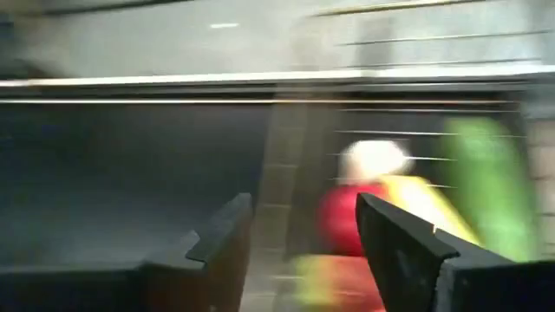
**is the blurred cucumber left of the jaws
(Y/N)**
N

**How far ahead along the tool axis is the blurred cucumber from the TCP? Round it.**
12 centimetres

